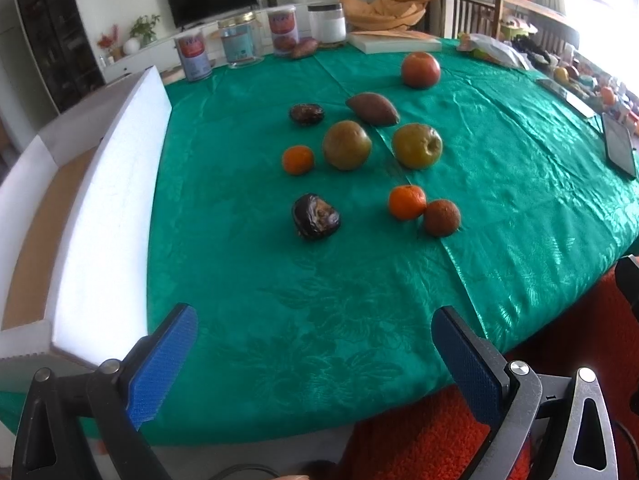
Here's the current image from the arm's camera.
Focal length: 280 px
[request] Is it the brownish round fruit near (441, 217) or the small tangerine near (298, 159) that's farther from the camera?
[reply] small tangerine
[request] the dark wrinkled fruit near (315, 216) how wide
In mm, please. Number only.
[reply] 39
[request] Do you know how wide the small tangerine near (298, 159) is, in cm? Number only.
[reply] 3.3
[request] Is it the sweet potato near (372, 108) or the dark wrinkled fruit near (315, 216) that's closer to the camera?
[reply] dark wrinkled fruit
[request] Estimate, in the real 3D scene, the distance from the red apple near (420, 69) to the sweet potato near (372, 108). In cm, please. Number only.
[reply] 15.5
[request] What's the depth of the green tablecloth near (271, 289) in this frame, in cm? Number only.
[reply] 21.1
